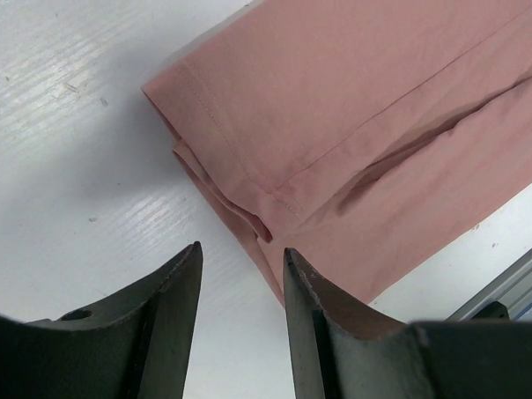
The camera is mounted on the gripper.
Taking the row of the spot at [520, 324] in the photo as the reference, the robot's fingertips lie above it.
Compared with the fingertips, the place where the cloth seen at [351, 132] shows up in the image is higher.
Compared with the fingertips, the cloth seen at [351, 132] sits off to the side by 0.067 meters right.
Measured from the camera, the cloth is 0.223 meters away.
